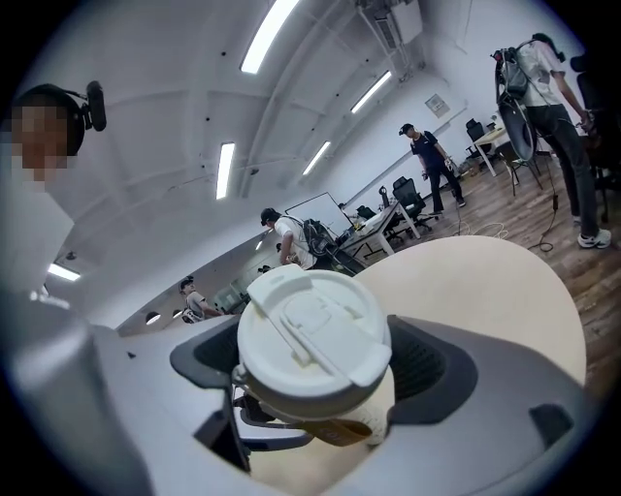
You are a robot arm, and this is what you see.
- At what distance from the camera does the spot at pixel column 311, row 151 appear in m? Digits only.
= 3.83
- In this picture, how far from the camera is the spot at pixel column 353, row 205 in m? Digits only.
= 4.64
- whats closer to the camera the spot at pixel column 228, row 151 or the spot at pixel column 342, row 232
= spot at pixel column 228, row 151
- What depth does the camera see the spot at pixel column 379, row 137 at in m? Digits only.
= 3.42
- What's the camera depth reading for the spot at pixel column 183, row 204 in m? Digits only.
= 2.50
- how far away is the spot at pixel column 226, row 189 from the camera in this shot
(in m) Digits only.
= 2.31
